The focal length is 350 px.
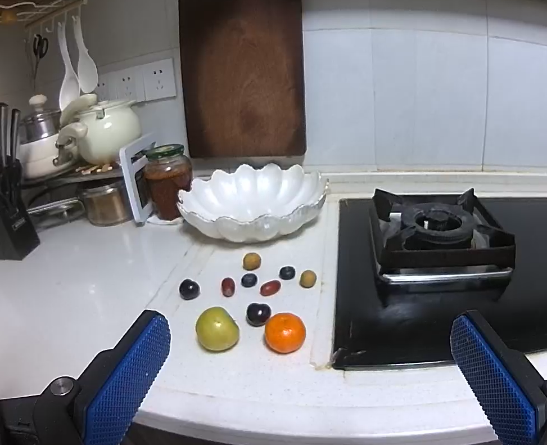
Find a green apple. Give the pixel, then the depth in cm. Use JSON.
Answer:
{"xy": [217, 329], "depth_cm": 35.7}

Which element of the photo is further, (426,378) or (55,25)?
(55,25)

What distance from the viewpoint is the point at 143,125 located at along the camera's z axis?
2.620 feet

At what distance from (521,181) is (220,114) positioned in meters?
0.715

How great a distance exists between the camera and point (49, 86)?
2.355 ft

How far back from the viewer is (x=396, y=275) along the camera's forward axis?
0.441 metres

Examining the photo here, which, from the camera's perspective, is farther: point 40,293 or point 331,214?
point 331,214

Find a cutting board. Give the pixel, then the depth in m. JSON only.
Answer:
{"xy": [244, 64], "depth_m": 0.665}

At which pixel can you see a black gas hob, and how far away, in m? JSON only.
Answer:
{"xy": [502, 273], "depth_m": 0.406}

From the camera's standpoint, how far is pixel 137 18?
678 millimetres

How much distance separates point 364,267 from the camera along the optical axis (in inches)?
19.19

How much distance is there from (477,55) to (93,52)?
0.919 meters

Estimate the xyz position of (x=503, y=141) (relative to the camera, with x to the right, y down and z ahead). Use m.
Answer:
(0.519, -0.182, 0.647)

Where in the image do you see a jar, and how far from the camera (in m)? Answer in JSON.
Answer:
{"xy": [168, 188], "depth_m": 0.677}

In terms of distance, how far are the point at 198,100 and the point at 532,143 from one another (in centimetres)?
78.0

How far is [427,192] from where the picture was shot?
716mm

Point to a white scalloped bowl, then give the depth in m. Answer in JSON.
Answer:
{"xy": [252, 203], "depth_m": 0.731}

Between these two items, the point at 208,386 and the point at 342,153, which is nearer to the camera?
the point at 208,386

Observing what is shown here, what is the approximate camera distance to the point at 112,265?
1.865 feet

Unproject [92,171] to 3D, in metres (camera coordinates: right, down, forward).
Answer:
(-0.391, -0.103, 0.667)

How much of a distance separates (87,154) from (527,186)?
101.0cm

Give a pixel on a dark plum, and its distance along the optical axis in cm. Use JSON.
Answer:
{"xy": [258, 313], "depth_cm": 40.2}

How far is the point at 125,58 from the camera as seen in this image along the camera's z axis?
0.727m
